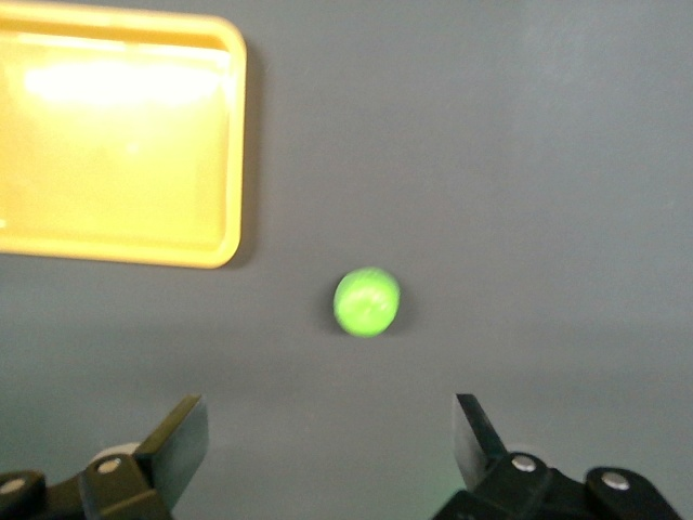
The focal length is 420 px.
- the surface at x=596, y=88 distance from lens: 47 cm
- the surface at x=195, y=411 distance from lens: 14 cm
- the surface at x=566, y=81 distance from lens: 47 cm
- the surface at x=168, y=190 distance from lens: 49 cm
